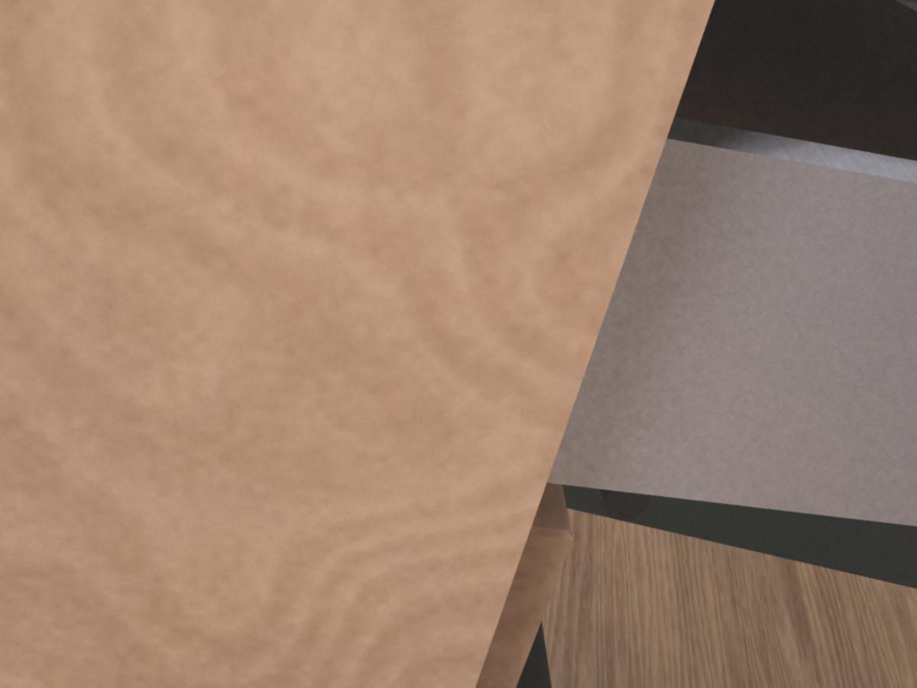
Weighing the surface at (x=560, y=676) against the surface at (x=93, y=263) for camera distance, the nearer is the surface at (x=93, y=263).
From the surface at (x=533, y=645) to the surface at (x=537, y=613) it is 121mm.
From the lens, the surface at (x=537, y=613) is about 183mm away.
From the surface at (x=546, y=620) to the surface at (x=560, y=676) it is 31mm.
